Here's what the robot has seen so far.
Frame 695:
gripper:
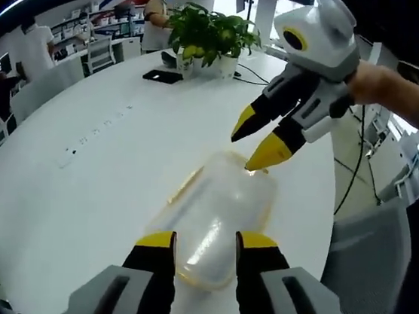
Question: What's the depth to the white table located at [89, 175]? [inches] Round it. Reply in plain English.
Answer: The distance from the camera to the white table located at [89, 175] is 10 inches.

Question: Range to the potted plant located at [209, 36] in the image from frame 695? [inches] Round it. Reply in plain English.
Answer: The z-distance from the camera to the potted plant located at [209, 36] in the image from frame 695 is 18 inches.

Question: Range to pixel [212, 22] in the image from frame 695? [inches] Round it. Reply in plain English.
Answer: The range from the camera to pixel [212, 22] in the image from frame 695 is 16 inches.

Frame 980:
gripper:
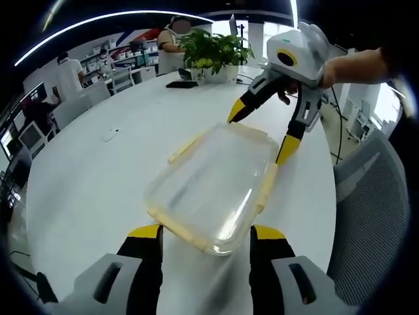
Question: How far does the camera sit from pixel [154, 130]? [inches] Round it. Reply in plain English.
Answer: In this image, the depth of pixel [154, 130] is roughly 13 inches.

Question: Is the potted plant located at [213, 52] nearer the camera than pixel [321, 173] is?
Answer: no

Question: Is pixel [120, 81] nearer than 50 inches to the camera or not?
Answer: no

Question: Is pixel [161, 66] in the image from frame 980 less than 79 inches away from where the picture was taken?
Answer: yes

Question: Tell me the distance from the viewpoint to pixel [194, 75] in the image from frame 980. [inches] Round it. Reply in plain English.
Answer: The z-distance from the camera to pixel [194, 75] in the image from frame 980 is 27 inches.

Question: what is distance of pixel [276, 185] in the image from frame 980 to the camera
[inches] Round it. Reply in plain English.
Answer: From where the picture was taken, pixel [276, 185] in the image from frame 980 is about 8 inches away.

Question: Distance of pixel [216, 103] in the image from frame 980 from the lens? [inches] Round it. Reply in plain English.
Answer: Pixel [216, 103] in the image from frame 980 appears at a camera distance of 18 inches.

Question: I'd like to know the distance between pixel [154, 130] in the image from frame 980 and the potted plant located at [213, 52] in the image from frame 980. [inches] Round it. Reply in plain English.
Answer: The estimated distance from the potted plant located at [213, 52] in the image from frame 980 to pixel [154, 130] in the image from frame 980 is 20 inches.

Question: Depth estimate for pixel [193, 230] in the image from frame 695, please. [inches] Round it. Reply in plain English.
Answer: Pixel [193, 230] in the image from frame 695 has a depth from the camera of 9 inches.

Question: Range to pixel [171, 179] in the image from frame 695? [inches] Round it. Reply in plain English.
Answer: The camera's distance to pixel [171, 179] in the image from frame 695 comes out to 11 inches.

